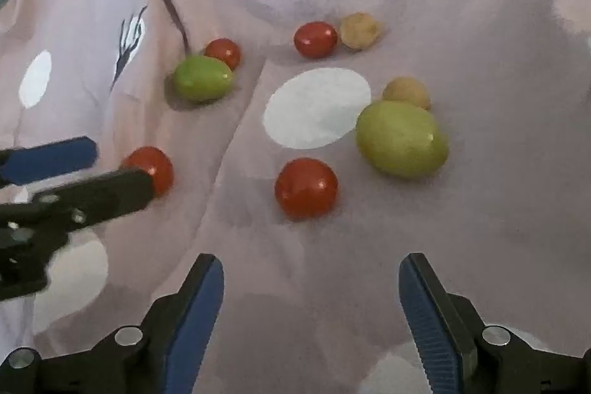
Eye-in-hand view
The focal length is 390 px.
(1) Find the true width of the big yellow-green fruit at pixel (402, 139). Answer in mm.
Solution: About 44 mm across.
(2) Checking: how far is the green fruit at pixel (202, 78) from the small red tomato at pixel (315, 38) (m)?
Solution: Just about 0.081 m.
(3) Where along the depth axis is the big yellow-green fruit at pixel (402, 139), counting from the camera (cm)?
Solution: I'd estimate 16.3 cm.
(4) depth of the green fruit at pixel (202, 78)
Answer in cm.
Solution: That's 25.2 cm.
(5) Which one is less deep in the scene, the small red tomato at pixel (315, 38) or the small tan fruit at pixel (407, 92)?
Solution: The small tan fruit, by the look of it.
